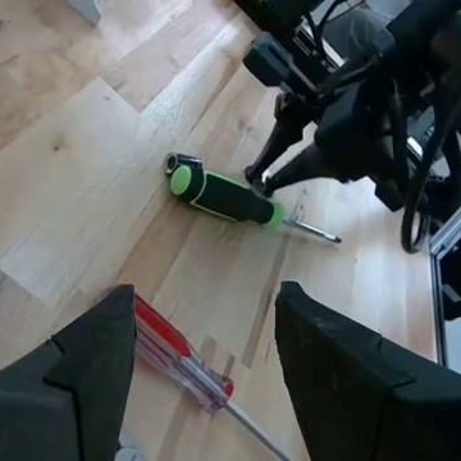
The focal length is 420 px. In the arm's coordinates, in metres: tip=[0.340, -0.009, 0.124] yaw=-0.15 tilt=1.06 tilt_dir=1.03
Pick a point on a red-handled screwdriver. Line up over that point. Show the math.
Red-handled screwdriver: at (163, 346)
Going straight down, the gripper lands at: (38, 399)
Offset right in the picture ~ 0.059 m
Offset up in the picture ~ 0.032 m
Picture right, in the arm's axes = (cos(yaw), sin(yaw)) = (cos(-0.15), sin(-0.15)) = (0.989, -0.149)
Picture up, in the arm's axes = (-sin(yaw), cos(yaw)) = (0.149, 0.989)
Move = offset right * picture right + offset up * picture up = 0.059 * (0.989, -0.149) + 0.032 * (0.149, 0.989) = (0.063, 0.023) m
Goal = tip + move = (0.340, -0.009) + (0.063, 0.023) = (0.403, 0.014) m
Length of the move = sqrt(0.063**2 + 0.023**2) = 0.067 m
Lined up to begin with (within 0.02 m)? 0.067 >= 0.02, so no
